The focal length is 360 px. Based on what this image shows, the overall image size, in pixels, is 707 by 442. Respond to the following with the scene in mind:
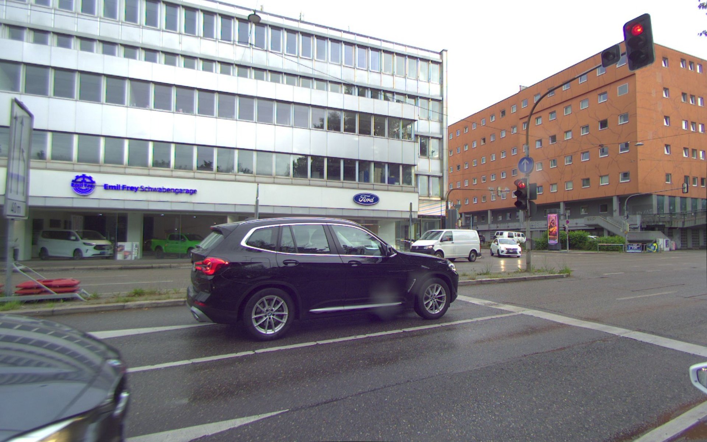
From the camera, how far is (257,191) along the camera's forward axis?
24.3 m

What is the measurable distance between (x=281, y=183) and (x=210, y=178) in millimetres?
4518

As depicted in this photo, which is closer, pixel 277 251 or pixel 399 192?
pixel 277 251

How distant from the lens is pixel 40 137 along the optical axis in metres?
21.9

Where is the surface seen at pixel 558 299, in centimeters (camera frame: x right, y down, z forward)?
(442, 159, 791)

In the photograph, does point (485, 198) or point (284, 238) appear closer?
point (284, 238)

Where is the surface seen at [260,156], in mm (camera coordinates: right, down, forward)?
(-7654, -5155, 28873)

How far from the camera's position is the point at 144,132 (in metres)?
22.0

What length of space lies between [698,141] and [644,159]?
1341cm

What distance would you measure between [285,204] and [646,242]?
40.3 m

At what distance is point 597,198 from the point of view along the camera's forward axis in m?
56.8

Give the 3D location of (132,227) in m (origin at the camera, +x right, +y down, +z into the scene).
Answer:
(-15.29, 0.24, 24.73)

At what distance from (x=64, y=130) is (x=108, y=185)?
3.73m

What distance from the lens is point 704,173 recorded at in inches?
2183

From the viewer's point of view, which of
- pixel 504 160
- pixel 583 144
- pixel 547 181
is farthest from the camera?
pixel 504 160

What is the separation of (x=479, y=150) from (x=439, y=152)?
47.4 meters

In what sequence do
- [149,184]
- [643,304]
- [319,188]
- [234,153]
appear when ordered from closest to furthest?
[643,304]
[149,184]
[234,153]
[319,188]

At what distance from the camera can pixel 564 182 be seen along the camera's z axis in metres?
59.0

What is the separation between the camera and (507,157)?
70008mm

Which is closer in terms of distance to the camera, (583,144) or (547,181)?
(583,144)

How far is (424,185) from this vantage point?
34.3m

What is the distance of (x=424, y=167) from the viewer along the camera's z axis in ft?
111

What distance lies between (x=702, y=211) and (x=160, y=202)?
211 feet
